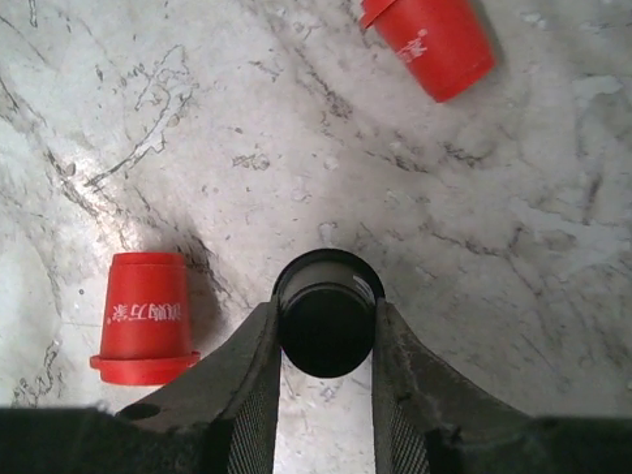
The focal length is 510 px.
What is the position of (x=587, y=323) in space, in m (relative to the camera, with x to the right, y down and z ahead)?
(0.103, 0.033, 0.189)

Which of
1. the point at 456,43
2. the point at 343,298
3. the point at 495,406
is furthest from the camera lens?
the point at 456,43

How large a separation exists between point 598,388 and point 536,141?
0.10m

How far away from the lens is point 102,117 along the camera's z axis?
7.66 inches

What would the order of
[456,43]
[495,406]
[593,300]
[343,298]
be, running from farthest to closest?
[593,300]
[456,43]
[343,298]
[495,406]

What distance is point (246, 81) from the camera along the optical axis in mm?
191

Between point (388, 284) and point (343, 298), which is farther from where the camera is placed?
point (388, 284)

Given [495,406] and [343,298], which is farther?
[343,298]

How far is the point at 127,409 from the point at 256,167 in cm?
12.9

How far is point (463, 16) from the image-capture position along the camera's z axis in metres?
0.16

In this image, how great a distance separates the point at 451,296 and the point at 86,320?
140mm

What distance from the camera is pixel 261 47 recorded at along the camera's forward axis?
0.19 metres

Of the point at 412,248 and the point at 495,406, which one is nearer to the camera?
the point at 495,406

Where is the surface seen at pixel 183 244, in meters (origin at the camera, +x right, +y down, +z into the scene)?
(-0.050, 0.003, 0.196)

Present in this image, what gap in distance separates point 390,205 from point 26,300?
0.474 ft

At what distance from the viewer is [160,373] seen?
0.543 ft

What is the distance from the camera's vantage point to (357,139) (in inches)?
7.49

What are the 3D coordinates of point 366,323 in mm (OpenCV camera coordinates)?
(13, 22, 127)

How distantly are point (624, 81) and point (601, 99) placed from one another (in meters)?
0.01

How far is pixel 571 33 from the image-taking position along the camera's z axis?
18.5 cm

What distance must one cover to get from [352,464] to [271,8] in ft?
0.57

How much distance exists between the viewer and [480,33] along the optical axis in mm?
165

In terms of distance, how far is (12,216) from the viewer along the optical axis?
0.651 ft
